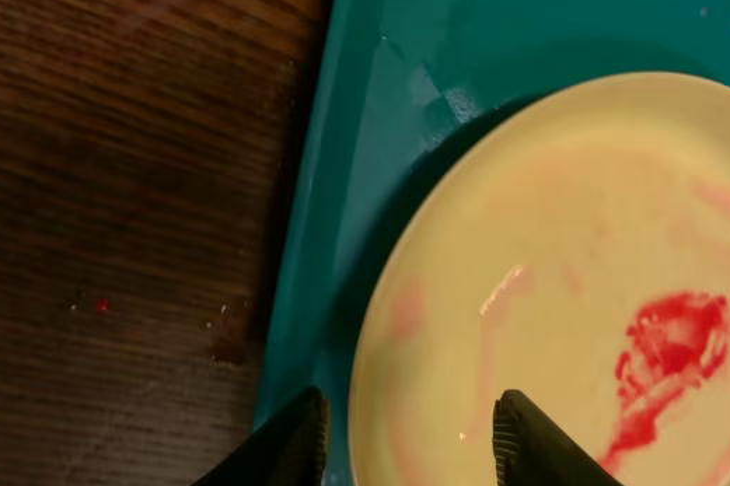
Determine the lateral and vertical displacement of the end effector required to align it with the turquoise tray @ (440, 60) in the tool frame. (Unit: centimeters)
right by 0.9, up by 6.4
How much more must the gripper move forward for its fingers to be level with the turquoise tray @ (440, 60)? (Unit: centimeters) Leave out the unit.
7.0
